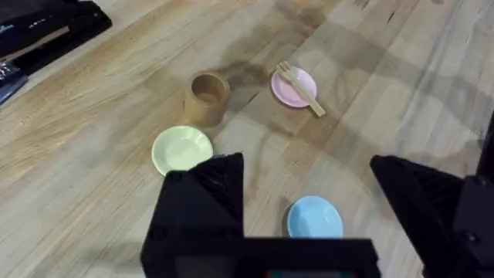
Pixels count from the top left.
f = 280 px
What width must the gripper clear to close on the brown container? 5.4 cm
What depth does the camera see the brown container at? 40.4 cm
the depth at the yellow plate located at column 182, row 147? 38.5 cm
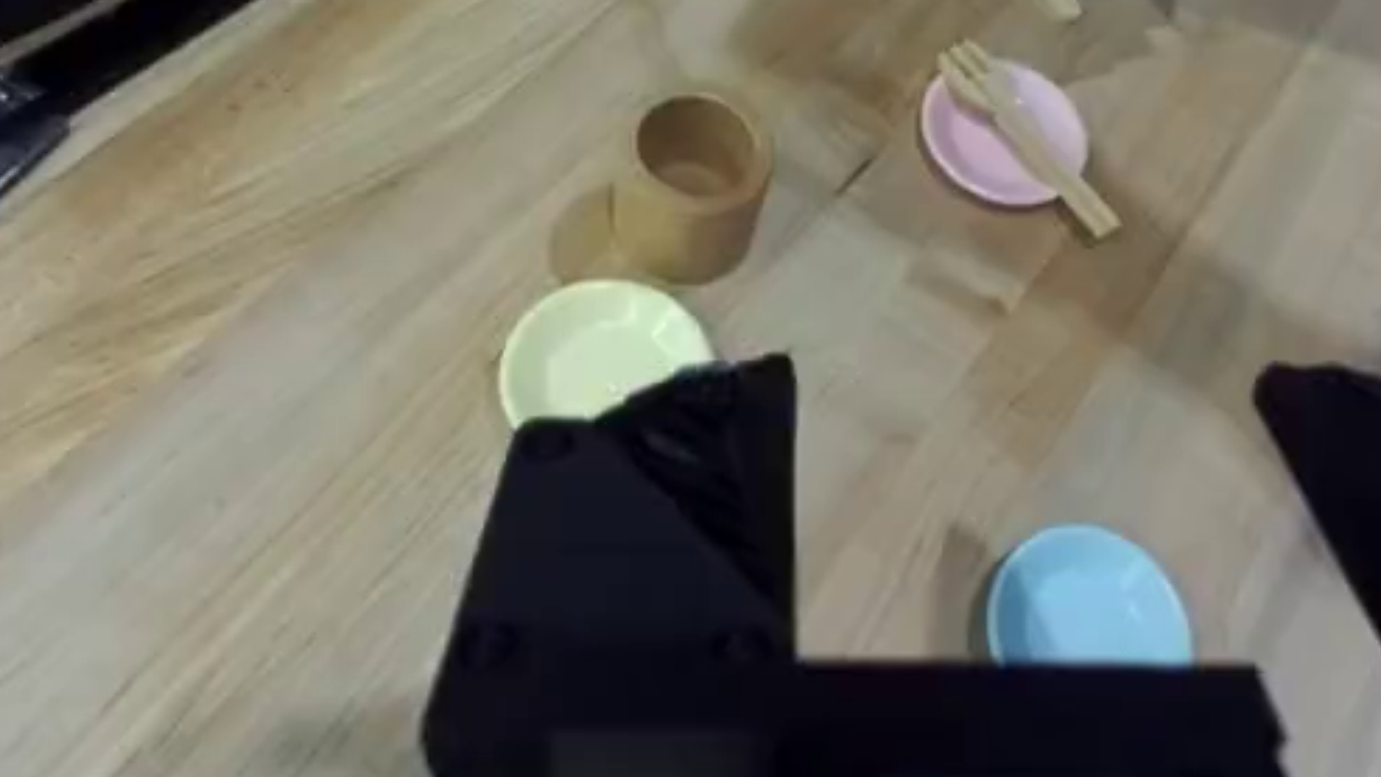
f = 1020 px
What depth does the camera see the yellow plate located at column 605, row 336 at? 39.5 cm
the depth at the blue plate located at column 1083, row 602? 38.5 cm
